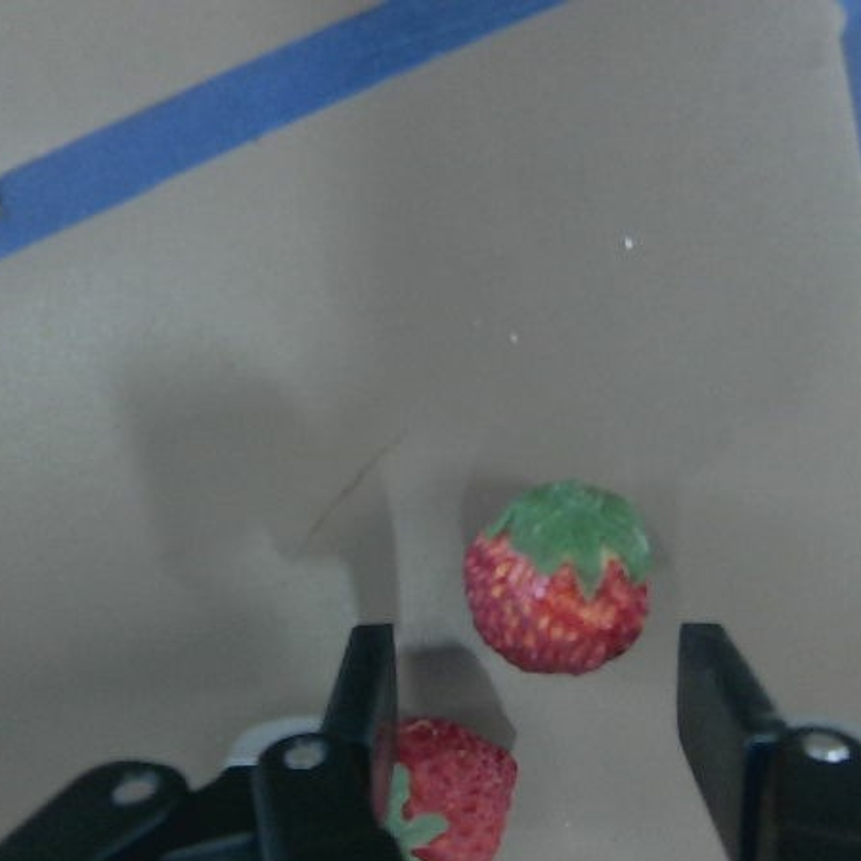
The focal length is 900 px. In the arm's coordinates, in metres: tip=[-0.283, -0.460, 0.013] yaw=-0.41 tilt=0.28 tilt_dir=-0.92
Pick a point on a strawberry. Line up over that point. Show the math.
Strawberry: pixel (557, 592)
Spot straight below the gripper: (516, 628)
Error right in the image ≈ -0.001 m
Error up in the image ≈ 0.022 m
Image right, in the arm's axes = (cos(yaw), sin(yaw)) = (cos(-0.41), sin(-0.41)) = (0.917, -0.399)
Image up, in the arm's axes = (-sin(yaw), cos(yaw)) = (0.399, 0.917)
Move = error right · image right + error up · image up = -0.001 · (0.917, -0.399) + 0.022 · (0.399, 0.917) = (0.008, 0.021) m
New position = tip + move = (-0.283, -0.460) + (0.008, 0.021) = (-0.275, -0.439) m
Distance to move = √(0.008² + 0.021²) = 0.022 m
Lined up to begin with (within 0.02 m)? 0.022 ≥ 0.02, so no
